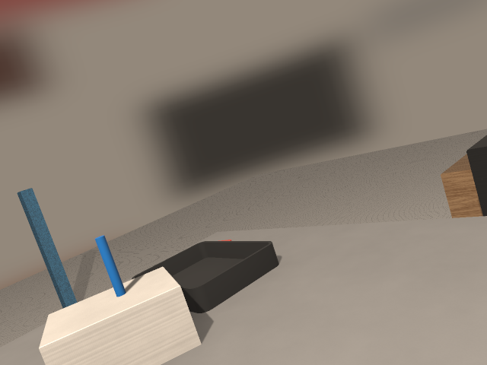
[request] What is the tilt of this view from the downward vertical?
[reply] 83 degrees
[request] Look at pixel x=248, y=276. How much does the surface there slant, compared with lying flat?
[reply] 90 degrees
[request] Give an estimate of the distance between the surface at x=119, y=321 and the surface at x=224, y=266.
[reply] 20 centimeters
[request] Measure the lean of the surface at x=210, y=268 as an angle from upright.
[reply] 90 degrees
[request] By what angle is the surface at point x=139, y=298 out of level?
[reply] 1 degree
